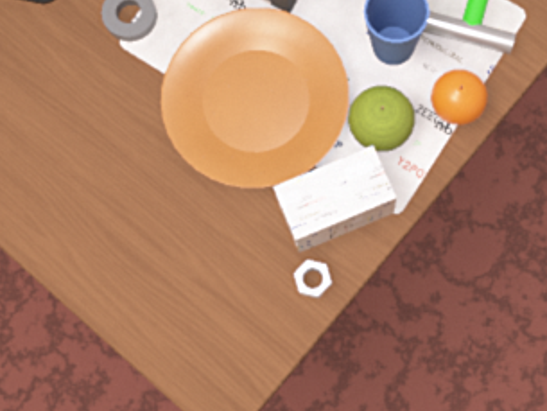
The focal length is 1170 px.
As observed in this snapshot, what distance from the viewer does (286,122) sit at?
1.43m

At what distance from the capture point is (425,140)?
1417 millimetres

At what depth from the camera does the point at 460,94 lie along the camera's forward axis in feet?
4.47

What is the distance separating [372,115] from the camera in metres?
1.35

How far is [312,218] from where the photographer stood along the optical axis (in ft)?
4.33

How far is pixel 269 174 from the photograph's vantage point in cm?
140.3

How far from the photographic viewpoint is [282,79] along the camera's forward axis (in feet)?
4.73

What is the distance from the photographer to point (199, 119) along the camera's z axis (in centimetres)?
143.6

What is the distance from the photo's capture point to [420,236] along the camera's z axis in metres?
2.12
